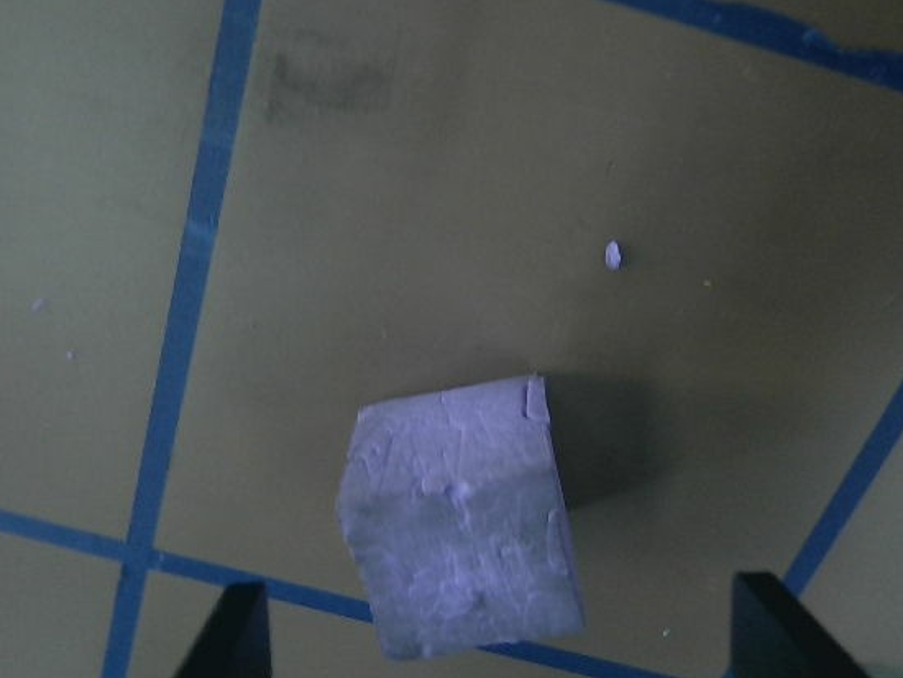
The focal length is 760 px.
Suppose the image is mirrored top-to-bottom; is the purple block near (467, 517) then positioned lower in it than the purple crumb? no
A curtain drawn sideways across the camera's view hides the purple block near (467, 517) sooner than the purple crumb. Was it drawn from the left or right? left
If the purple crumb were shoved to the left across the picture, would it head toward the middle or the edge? the middle
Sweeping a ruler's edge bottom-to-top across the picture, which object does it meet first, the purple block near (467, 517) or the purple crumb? the purple block
